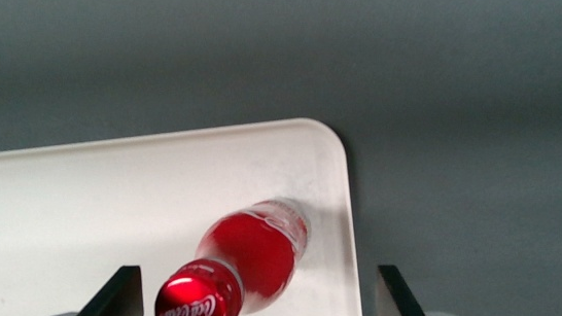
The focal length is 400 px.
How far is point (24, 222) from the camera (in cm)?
34.7
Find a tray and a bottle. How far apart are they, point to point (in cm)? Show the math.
Tray: pixel (44, 221), depth ≈ 34.4 cm
Bottle: pixel (248, 254), depth ≈ 18.4 cm
Difference in the image plane ≈ 19.2 cm
Depth difference = 34.4 − 18.4 = 16.0 cm
Total distance = √(difference in the image plane² + depth difference²) = √(19.2² + 16.0²) = 25.0 cm
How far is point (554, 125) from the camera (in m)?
0.297
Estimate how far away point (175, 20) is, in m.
0.344
